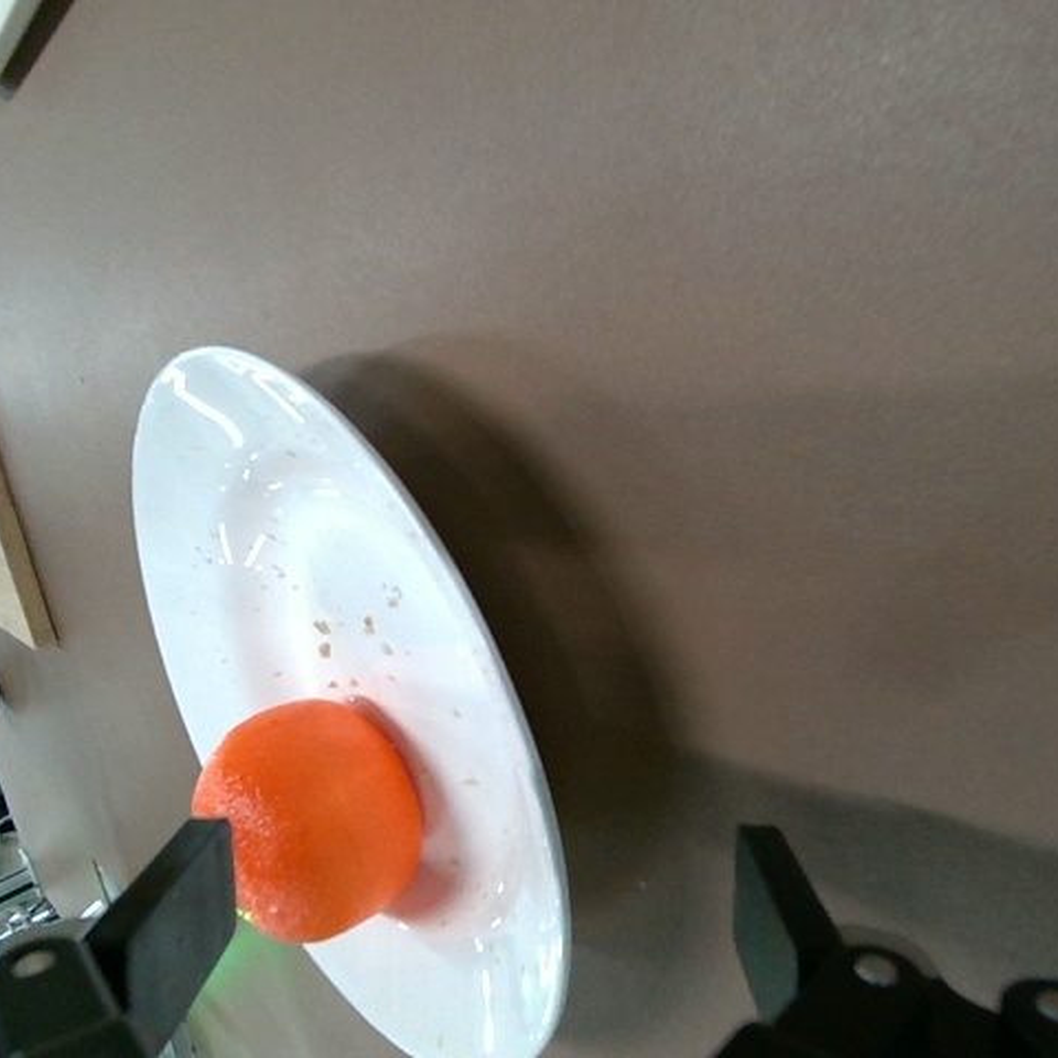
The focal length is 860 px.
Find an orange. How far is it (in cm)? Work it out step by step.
Location: (309, 783)
Edge pixels: (260, 713), (364, 920)
Apparent size = sqrt((364 - 260)^2 + (920 - 713)^2) = 232 px
Actual size ≈ 7.0 cm
Distance = focal length * actual size / apparent size = 860 * 7.0 / 232 = 25.9 cm
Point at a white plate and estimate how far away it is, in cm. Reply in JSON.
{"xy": [300, 578], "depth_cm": 29.0}
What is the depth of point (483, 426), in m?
0.205
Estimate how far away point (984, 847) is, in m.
0.142
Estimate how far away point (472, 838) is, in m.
0.258
